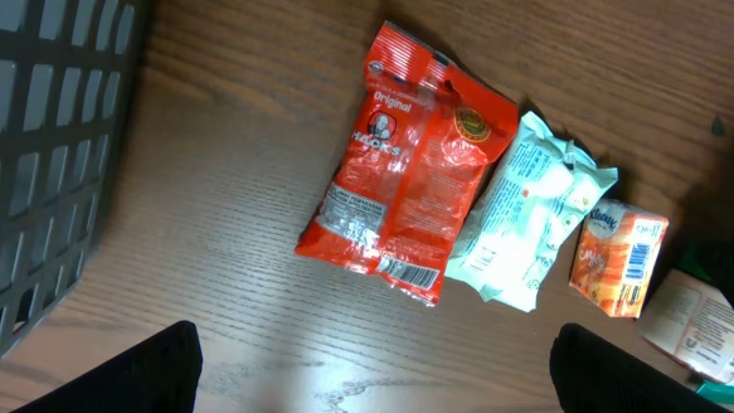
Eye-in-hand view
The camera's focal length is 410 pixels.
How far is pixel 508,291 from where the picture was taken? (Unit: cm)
around 30 cm
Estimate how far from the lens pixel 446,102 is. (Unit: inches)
around 10 in
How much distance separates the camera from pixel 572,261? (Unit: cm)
around 32 cm
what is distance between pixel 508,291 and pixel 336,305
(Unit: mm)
around 129 mm
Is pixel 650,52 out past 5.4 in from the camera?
yes
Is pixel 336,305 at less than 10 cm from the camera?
no
